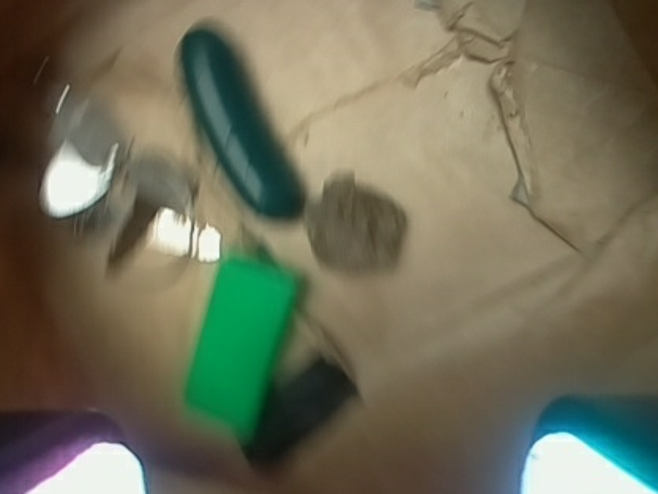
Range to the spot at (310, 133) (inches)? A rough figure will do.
8
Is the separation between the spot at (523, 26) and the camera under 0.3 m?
Yes.
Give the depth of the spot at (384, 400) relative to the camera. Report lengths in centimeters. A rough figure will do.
20
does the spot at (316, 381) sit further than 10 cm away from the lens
Yes.
